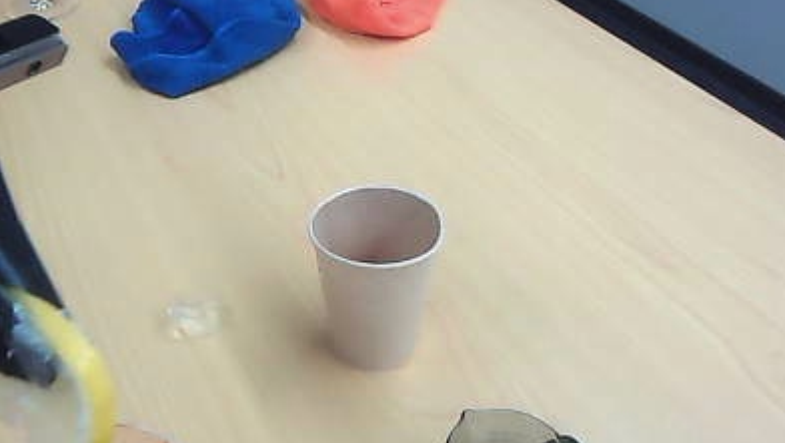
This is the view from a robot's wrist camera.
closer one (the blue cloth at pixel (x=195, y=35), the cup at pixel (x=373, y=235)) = cup
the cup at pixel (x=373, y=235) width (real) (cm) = 5.9
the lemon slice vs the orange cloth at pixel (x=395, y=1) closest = lemon slice
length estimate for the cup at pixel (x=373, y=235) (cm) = 10.9
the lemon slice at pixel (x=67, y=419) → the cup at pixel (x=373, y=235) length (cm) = 33.7
